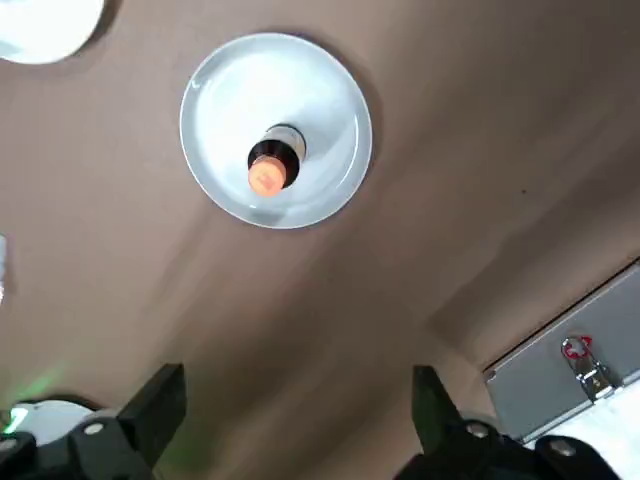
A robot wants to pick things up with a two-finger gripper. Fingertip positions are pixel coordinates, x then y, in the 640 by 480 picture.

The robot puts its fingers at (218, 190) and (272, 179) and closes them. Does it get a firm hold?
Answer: No

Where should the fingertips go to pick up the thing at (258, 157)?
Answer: [[224, 149], [320, 179]]

